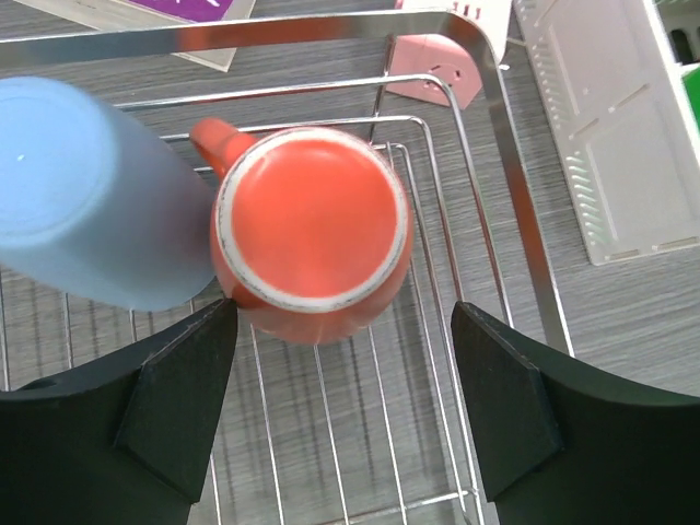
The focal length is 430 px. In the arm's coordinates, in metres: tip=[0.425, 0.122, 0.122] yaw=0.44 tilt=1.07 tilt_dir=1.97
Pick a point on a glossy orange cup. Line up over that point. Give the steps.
Glossy orange cup: pixel (312, 221)
Where the gripper would land: (343, 313)
Gap right in the picture: about -0.011 m
Gap up in the picture: about 0.025 m
Picture right, in the arm's axes = (cos(yaw), sin(yaw)) = (cos(0.44), sin(0.44)) = (0.905, 0.426)
Picture up, in the arm's axes = (-sin(yaw), cos(yaw)) = (-0.426, 0.905)
Move = gap right * picture right + gap up * picture up = -0.011 * (0.905, 0.426) + 0.025 * (-0.426, 0.905) = (-0.021, 0.018) m
New position = tip + move = (0.425, 0.122) + (-0.021, 0.018) = (0.404, 0.140) m
Length of the move = sqrt((-0.021)^2 + 0.018^2) = 0.028 m
Lined up to begin with (within 0.02 m)? 0.028 >= 0.02, so no
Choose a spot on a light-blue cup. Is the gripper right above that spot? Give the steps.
Light-blue cup: pixel (105, 212)
Where the gripper would land: (343, 313)
Gap right in the picture: about -0.071 m
Gap up in the picture: about 0.026 m
Picture right, in the arm's axes = (cos(yaw), sin(yaw)) = (cos(0.44), sin(0.44)) = (0.905, 0.426)
Picture up, in the arm's axes = (-sin(yaw), cos(yaw)) = (-0.426, 0.905)
Move = gap right * picture right + gap up * picture up = -0.071 * (0.905, 0.426) + 0.026 * (-0.426, 0.905) = (-0.075, -0.007) m
New position = tip + move = (0.425, 0.122) + (-0.075, -0.007) = (0.350, 0.115) m
Length of the move = sqrt((-0.075)^2 + (-0.007)^2) = 0.075 m
Lined up (within 0.02 m)? 0.075 >= 0.02, so no
